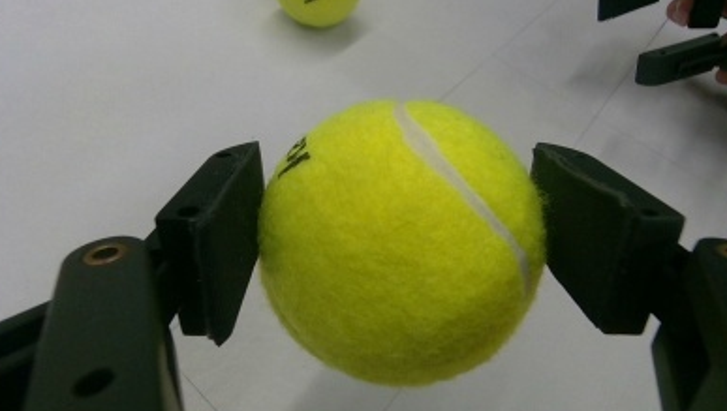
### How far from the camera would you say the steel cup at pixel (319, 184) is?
I can't find the steel cup in this picture.

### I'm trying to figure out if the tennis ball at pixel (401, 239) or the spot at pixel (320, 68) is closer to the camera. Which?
The tennis ball at pixel (401, 239).

